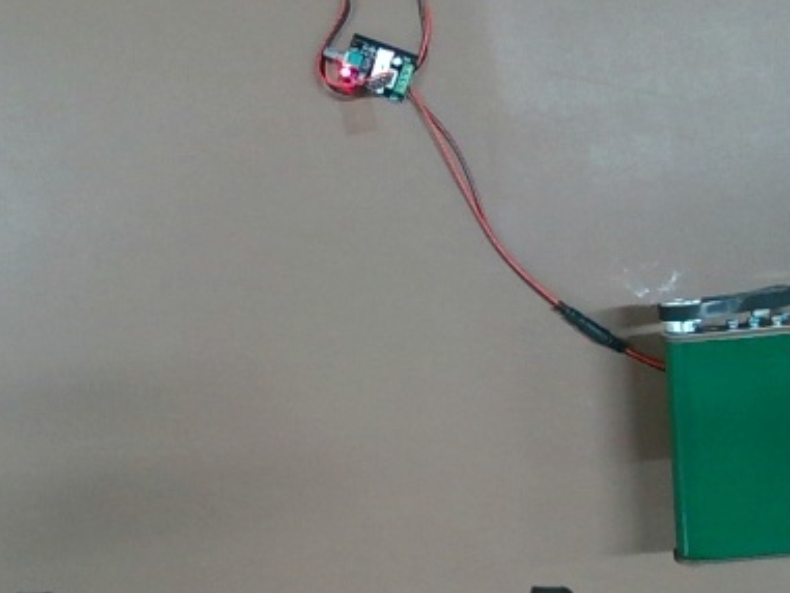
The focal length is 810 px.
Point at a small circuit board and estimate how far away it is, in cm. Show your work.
Position in the image: (372, 67)
Edge pixels: (341, 57), (410, 82)
Apparent size = √((410 − 341)² + (82 − 57)²) = 73 px
Actual size ≈ 5.1 cm
Distance from the camera = focal length × actual size / apparent size = 810 × 5.1 / 73 = 56.6 cm
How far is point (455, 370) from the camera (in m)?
0.598
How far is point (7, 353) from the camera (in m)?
0.606
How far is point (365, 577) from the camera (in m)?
0.617
